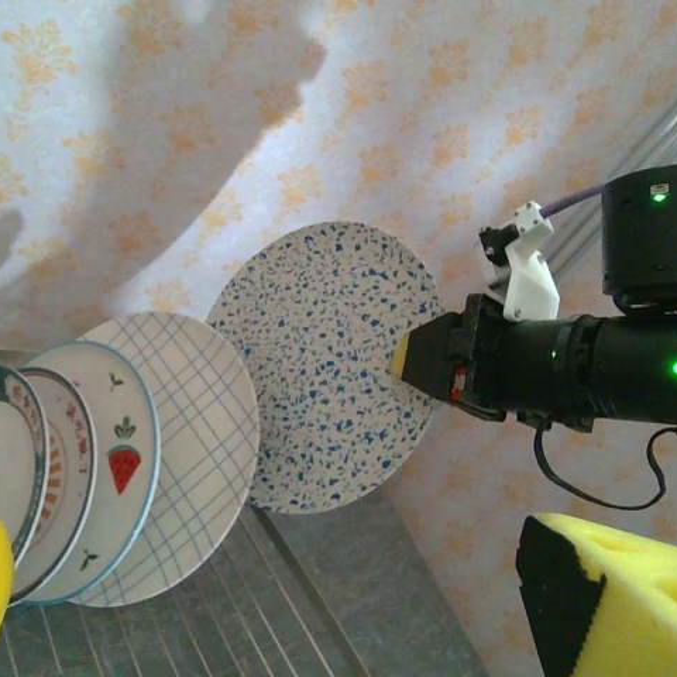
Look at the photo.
If the camera swivels sideways, in which direction, right or left, is the plaid plate near x=199, y=423 lost before it is ever centred?
Right.
Which side edge of the image is the plaid plate near x=199, y=423 close to, left or right?
Left.
If the image were flipped top to bottom before planning, on which side, left or right, would the strawberry plate near x=110, y=466 appear?
Left.
Pushing the strawberry plate near x=110, y=466 from its left side in the image, would it travel toward the edge or the middle of the photo?
The middle.
